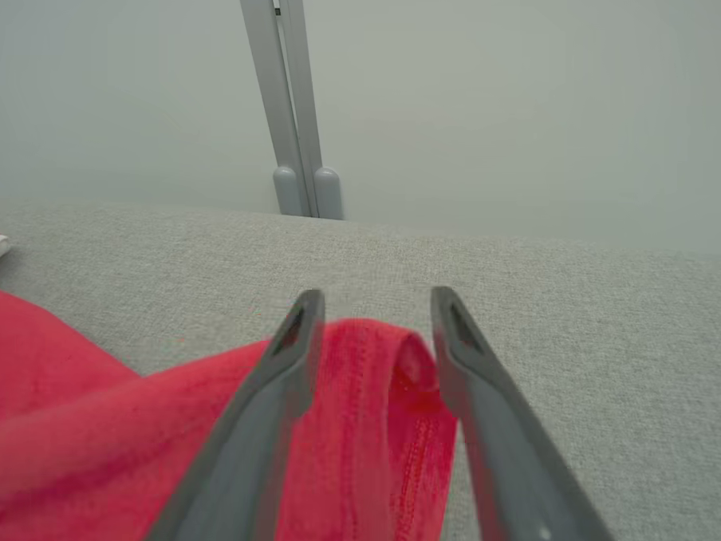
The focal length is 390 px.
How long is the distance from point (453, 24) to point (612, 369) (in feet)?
1.34

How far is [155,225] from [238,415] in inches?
11.17

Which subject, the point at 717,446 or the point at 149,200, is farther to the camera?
the point at 149,200

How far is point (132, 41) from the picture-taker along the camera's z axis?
517 millimetres

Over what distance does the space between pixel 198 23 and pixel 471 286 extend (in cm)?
48.7

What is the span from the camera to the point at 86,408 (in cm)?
14.5

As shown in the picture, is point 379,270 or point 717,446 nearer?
point 717,446

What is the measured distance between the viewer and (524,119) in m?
0.50

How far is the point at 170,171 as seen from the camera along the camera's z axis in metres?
0.65

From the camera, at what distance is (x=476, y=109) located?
50.2cm

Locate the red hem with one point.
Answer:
(378, 398)

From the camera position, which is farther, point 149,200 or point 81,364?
point 149,200

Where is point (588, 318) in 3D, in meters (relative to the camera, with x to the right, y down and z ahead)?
(0.130, 0.028, 0.224)

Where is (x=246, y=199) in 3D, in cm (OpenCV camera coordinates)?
(-19.4, -12.0, 67.1)

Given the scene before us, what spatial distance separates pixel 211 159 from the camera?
2.055 ft

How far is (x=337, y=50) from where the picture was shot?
0.48 meters

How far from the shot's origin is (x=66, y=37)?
52.5cm

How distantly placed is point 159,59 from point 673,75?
0.64 metres
